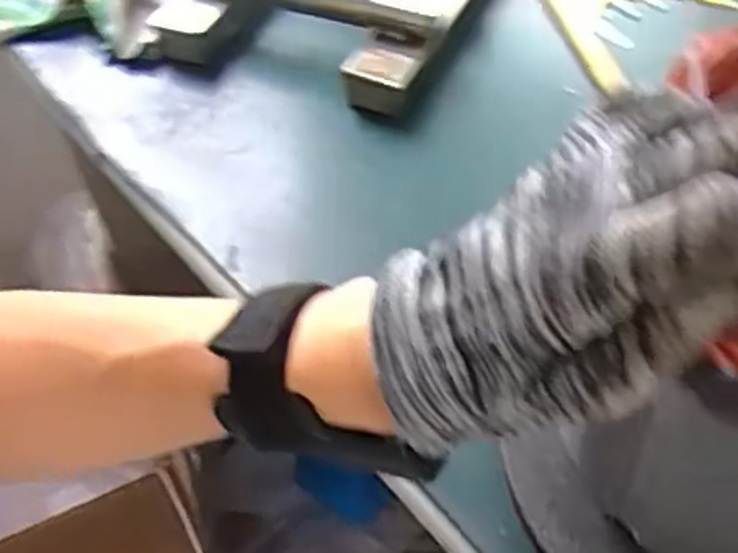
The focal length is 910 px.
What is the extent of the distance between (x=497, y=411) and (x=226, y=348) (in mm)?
87

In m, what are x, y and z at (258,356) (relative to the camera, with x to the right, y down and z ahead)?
(-0.034, 0.024, 0.282)

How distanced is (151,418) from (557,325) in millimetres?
164

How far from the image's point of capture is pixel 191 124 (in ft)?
1.785

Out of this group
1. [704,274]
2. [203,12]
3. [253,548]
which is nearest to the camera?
[704,274]

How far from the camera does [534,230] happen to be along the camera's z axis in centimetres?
23.5

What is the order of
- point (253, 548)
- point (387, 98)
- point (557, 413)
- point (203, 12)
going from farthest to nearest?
point (253, 548), point (203, 12), point (387, 98), point (557, 413)

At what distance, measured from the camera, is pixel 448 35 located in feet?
1.819

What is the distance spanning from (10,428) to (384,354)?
0.148 meters

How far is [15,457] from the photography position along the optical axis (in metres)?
0.335

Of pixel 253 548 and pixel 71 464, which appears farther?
pixel 253 548

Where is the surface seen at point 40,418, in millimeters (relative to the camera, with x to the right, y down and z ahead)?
(-116, 49, 323)

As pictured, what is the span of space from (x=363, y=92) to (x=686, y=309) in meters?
0.342

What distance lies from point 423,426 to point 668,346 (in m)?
0.076

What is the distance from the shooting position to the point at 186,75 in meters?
0.572

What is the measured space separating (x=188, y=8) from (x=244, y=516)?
2.215 feet

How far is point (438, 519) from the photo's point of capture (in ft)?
1.278

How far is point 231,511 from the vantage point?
108.1cm

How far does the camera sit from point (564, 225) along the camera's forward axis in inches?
9.02

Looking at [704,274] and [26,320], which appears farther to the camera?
[26,320]

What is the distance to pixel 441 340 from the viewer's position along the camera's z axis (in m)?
0.254

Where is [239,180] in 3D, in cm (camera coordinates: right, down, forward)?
(-7.2, -5.4, 50.5)

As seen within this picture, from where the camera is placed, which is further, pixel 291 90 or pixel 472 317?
pixel 291 90
